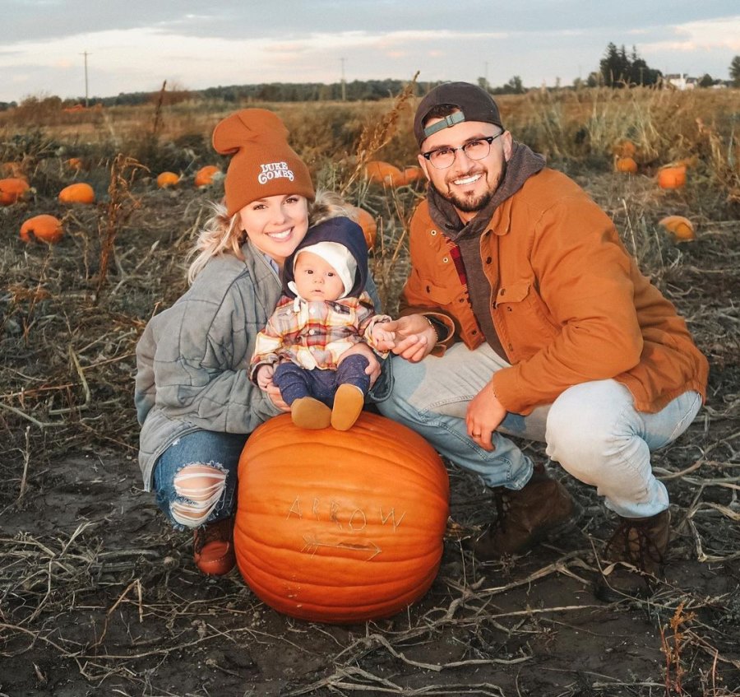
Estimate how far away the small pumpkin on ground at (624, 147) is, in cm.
978.9
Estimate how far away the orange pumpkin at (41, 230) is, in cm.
677.7
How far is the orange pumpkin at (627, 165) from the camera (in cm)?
953.9
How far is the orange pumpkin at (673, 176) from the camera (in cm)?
828.1
